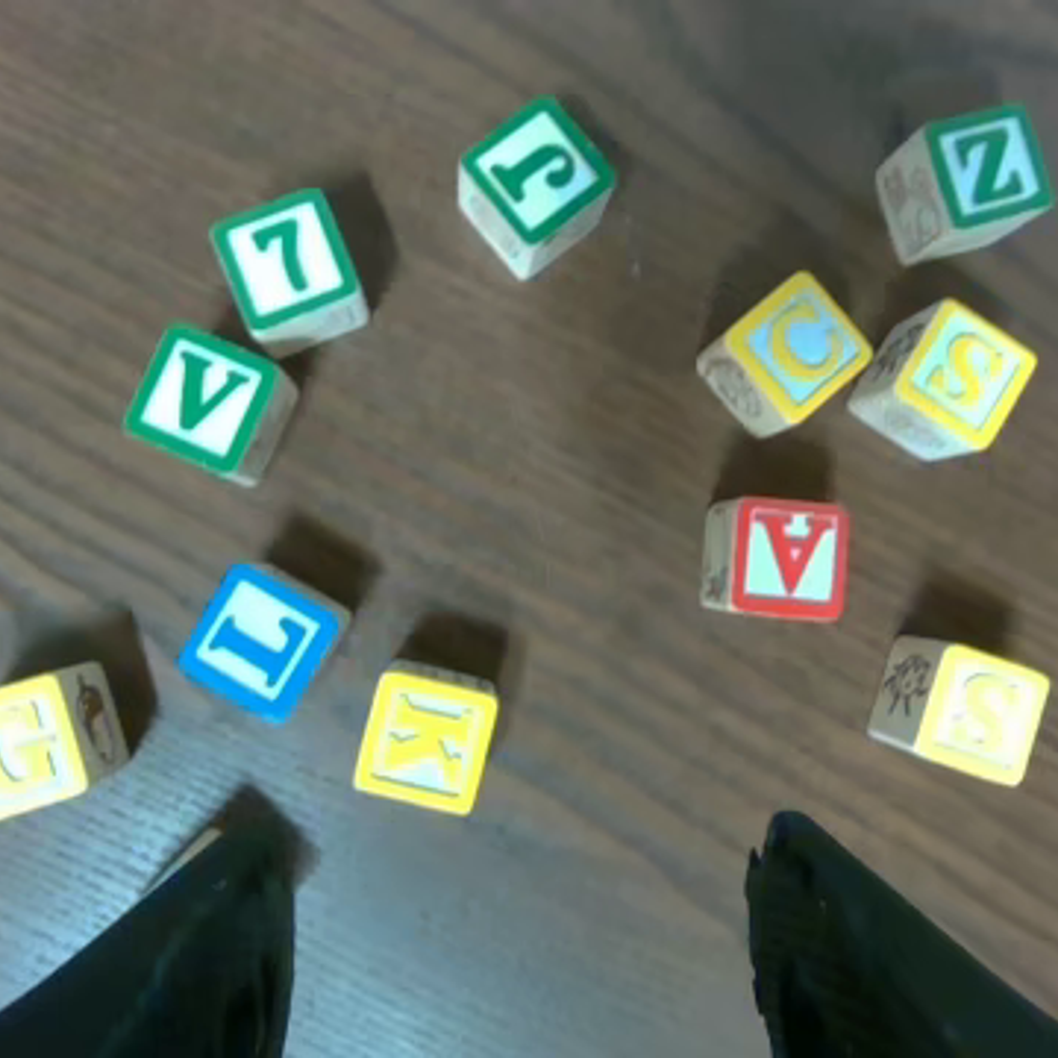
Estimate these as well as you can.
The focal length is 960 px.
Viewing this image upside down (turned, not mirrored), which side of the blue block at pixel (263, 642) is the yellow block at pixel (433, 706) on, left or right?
left
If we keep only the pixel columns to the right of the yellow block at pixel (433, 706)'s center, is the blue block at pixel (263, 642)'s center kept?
no
